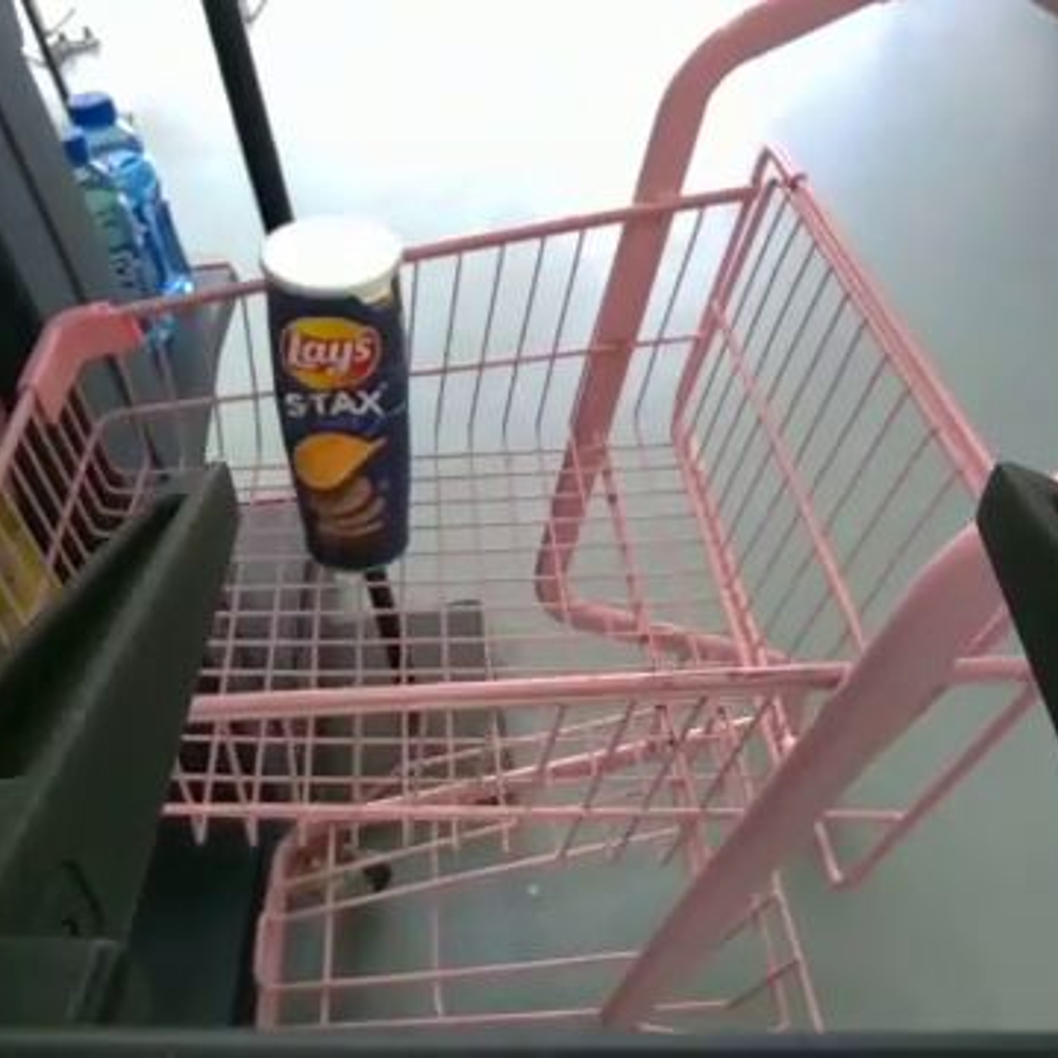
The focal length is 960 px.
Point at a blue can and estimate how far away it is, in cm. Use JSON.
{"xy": [333, 254], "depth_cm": 46.5}
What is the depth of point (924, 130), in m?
2.213
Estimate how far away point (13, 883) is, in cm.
7.0
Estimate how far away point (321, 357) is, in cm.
47.8
